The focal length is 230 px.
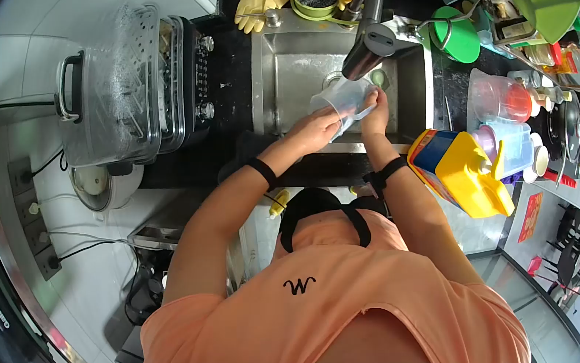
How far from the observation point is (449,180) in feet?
1.178

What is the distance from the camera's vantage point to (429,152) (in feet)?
1.447

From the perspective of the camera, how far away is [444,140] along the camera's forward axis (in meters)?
0.400

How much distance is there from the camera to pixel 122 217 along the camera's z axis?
0.712 m

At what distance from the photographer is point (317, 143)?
17.49 inches

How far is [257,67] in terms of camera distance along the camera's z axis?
51.7cm

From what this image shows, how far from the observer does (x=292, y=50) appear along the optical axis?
0.668m

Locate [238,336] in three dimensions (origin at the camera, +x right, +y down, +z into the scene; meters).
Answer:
(-0.049, 0.144, 0.170)

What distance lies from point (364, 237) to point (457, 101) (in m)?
0.516

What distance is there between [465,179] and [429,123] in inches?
10.56

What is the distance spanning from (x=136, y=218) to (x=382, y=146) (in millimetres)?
948

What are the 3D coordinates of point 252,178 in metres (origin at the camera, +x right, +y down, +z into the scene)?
(-0.067, -0.005, 0.396)

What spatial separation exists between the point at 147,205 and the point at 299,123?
86.1 centimetres

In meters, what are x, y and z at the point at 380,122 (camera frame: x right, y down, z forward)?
(0.195, -0.128, 0.446)

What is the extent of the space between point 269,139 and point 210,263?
36.8 cm

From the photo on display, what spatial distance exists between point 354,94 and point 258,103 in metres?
0.241

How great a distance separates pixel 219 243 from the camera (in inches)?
12.91

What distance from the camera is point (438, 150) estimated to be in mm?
406
